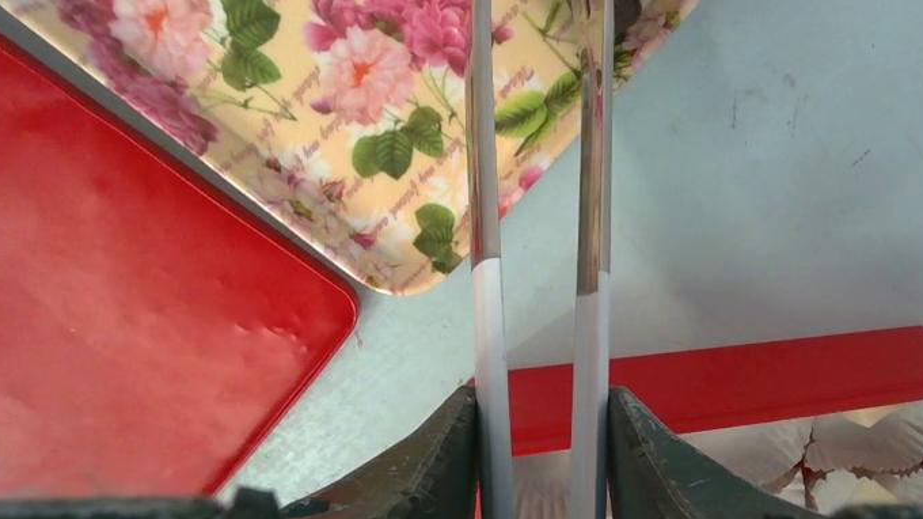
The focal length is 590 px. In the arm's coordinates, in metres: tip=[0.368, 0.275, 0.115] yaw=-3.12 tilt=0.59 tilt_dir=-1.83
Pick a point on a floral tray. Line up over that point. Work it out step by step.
Floral tray: pixel (304, 88)
Where the gripper would land: (541, 396)
Offset right in the image ≈ -0.067 m
Offset up in the image ≈ 0.080 m
Image right, in the arm's axes = (cos(yaw), sin(yaw)) = (cos(-3.12), sin(-3.12)) = (-1.000, -0.022)
Image up, in the arm's axes = (-sin(yaw), cos(yaw)) = (0.022, -1.000)
Move = offset right × image right + offset up × image up = -0.067 × (-1.000, -0.022) + 0.080 × (0.022, -1.000) = (0.069, -0.079) m
New position = tip + move = (0.368, 0.275) + (0.069, -0.079) = (0.437, 0.196) m
Distance to move = √(0.069² + (-0.079)²) = 0.105 m
Lined up before the move (within 0.02 m)? 0.105 ≥ 0.02, so no
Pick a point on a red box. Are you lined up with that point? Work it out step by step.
Red box: pixel (752, 383)
Where the gripper would land: (541, 396)
Offset right in the image ≈ 0.101 m
Offset up in the image ≈ -0.036 m, ignoring height (the point only appears above the landing spot because of the viewpoint)
Image right, in the arm's axes = (cos(yaw), sin(yaw)) = (cos(-3.12), sin(-3.12)) = (-1.000, -0.022)
Image up, in the arm's axes = (-sin(yaw), cos(yaw)) = (0.022, -1.000)
Move = offset right × image right + offset up × image up = 0.101 × (-1.000, -0.022) + (-0.036) × (0.022, -1.000) = (-0.102, 0.034) m
New position = tip + move = (0.368, 0.275) + (-0.102, 0.034) = (0.266, 0.309) m
Distance to move = √((-0.102)² + 0.034²) = 0.108 m
Lined up (within 0.02 m)? 0.108 ≥ 0.02, so no
